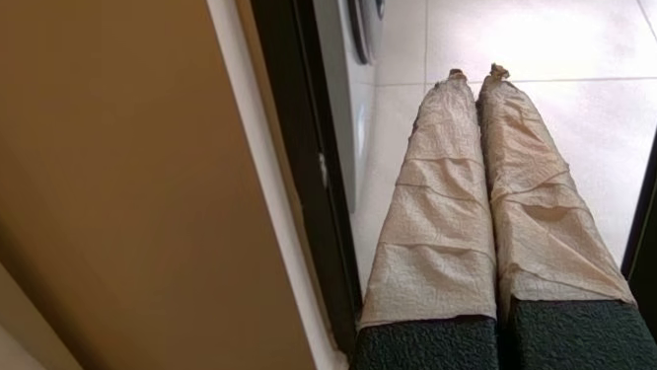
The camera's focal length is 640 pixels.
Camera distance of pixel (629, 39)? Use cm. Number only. 173.9
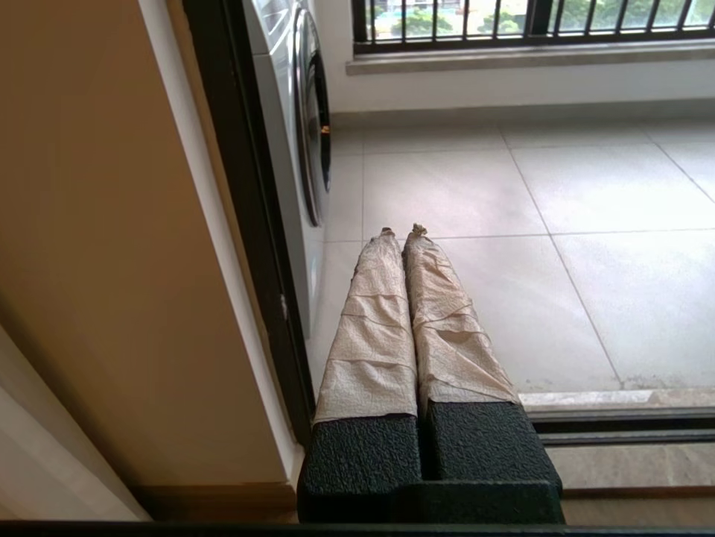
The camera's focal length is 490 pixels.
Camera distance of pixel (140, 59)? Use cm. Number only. 46.8
